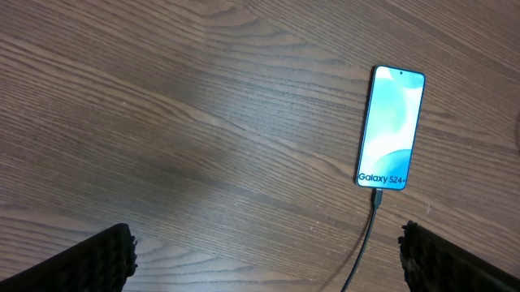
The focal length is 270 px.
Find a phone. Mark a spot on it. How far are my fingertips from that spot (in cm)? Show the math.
Where the fingertips would meet: pixel (257, 239), depth ≈ 9.5 cm
Phone: pixel (398, 83), depth ≈ 33.6 cm
Forward = object depth - fingertip depth = 33.6 - 9.5 = 24.1 cm
Right of the fingertips ≈ 17.7 cm
Down from the fingertips ≈ -11.4 cm
Distance = sqrt(forward^2 + right^2 + down^2) = sqrt(24.1^2 + 17.7^2 + (-11.4)^2) = 32.0 cm
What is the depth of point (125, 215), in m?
0.297
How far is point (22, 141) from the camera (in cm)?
26.9
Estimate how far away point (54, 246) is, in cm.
28.7
